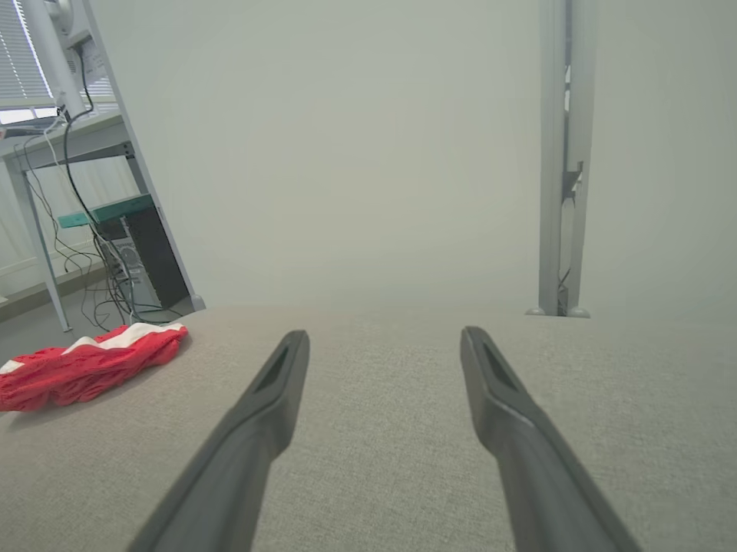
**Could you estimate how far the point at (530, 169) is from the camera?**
around 635 mm

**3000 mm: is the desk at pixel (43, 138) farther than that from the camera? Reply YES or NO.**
NO

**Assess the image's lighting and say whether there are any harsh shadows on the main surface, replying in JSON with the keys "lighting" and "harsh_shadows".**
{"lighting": "soft and even", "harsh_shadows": false}

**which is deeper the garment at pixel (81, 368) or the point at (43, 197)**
the point at (43, 197)

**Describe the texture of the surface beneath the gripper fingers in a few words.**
Fine, speckled, fabric-like texture

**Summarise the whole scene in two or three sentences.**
Two grey gripper fingers reach over a plain greyish surface, with a crumpled red and white cloth lying at the left. Large pale panels stand behind the surface, separated by a narrow gap with metal posts. Beyond them on the left are a desk with hanging cables, a dark computer tower and a window with blinds.

